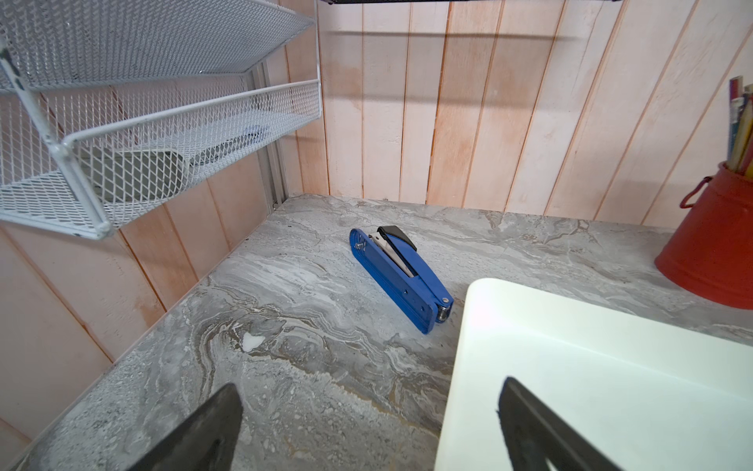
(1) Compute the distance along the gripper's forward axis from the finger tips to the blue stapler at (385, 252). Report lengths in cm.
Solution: 20.3
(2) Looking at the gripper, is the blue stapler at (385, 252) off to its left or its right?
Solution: right
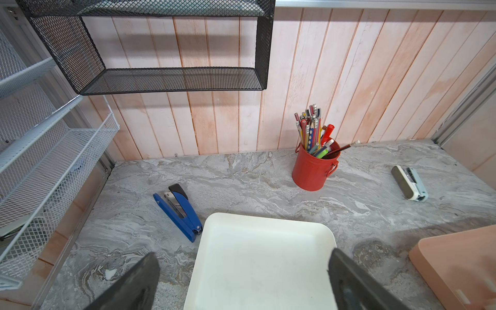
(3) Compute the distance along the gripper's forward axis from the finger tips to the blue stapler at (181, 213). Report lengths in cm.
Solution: 23.8
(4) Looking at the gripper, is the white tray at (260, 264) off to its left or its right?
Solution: right
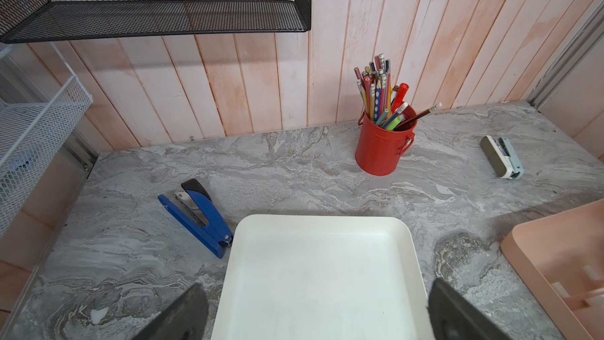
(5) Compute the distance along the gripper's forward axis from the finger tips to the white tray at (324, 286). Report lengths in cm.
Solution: 15.3
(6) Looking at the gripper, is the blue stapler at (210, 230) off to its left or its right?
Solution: left
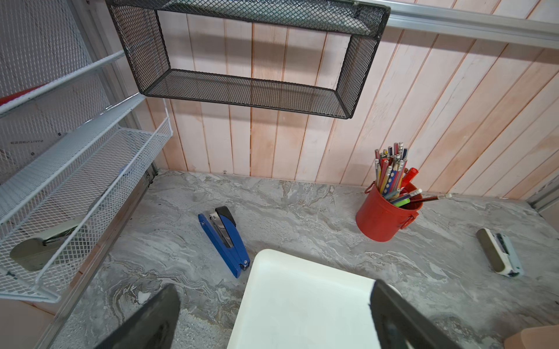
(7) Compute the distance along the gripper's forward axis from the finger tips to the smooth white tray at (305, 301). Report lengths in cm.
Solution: 15.7
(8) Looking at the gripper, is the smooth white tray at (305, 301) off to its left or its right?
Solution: right
